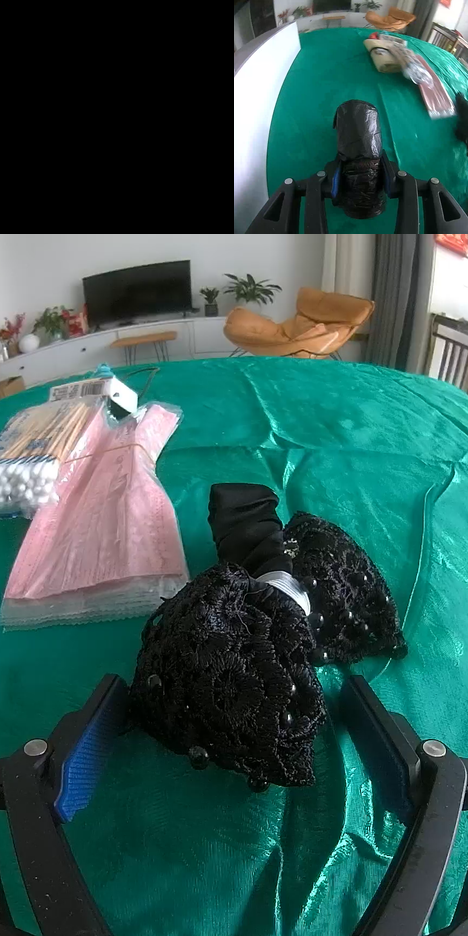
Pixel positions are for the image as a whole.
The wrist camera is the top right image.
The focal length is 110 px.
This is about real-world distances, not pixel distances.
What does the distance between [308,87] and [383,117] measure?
142 millimetres

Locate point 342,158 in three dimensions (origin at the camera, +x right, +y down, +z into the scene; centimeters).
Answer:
(-0.7, 3.5, 9.1)

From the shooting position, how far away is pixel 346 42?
0.302m

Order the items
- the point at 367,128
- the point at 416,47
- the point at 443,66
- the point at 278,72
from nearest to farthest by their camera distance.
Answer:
the point at 367,128 < the point at 278,72 < the point at 443,66 < the point at 416,47

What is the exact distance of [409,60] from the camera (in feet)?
0.561

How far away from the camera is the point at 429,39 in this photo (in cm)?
146.2

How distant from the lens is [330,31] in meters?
0.371

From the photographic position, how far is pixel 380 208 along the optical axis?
0.231 feet

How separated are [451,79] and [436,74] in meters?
0.078

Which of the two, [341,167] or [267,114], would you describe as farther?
[267,114]

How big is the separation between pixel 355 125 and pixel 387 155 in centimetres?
7.1

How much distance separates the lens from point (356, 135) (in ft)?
0.303

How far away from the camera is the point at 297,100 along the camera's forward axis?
0.177 metres

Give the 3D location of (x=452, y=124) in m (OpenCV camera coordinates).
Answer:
(0.205, 0.011, 0.157)

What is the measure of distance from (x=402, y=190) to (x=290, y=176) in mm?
132

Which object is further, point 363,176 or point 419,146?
point 419,146

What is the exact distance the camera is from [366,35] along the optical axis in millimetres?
352
